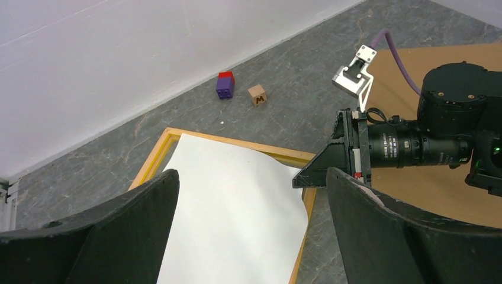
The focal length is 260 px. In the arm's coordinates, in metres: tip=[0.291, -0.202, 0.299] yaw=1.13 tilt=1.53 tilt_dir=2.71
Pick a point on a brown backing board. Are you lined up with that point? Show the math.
Brown backing board: at (295, 158)
Where the gripper would land if lowered vertically: (289, 270)
Offset right in the picture ≈ 0.027 m
Offset up in the picture ≈ 0.179 m
Picture right, in the arm's axes = (cos(yaw), sin(yaw)) = (cos(1.13), sin(1.13)) = (0.427, 0.904)
Picture up, in the arm's axes = (-sin(yaw), cos(yaw)) = (-0.904, 0.427)
Move = offset right × picture right + offset up × picture up = 0.027 × (0.427, 0.904) + 0.179 × (-0.904, 0.427) = (-0.150, 0.101) m
Goal = tip + move = (0.291, -0.202) + (-0.150, 0.101) = (0.141, -0.101) m
Length of the move = √((-0.150)² + 0.101²) = 0.181 m
Lined up (within 0.02 m)? 0.181 ≥ 0.02, so no
